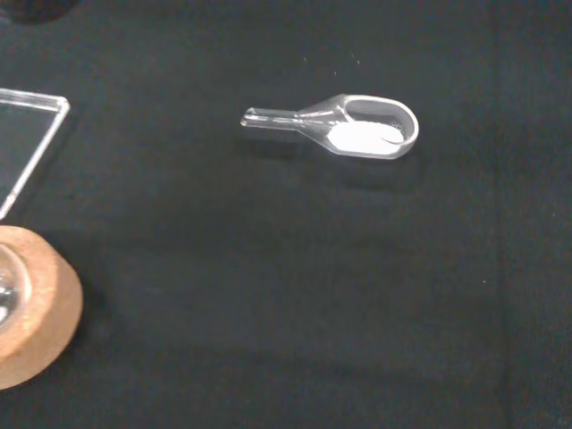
depth at the surface at (x=79, y=78) = 39.0 centimeters.
lens-to-surface at (x=74, y=189) distance = 34.0 centimeters.
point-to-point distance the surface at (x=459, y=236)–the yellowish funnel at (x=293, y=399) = Not found.
weighing funnel position in the image = (x=357, y=129)
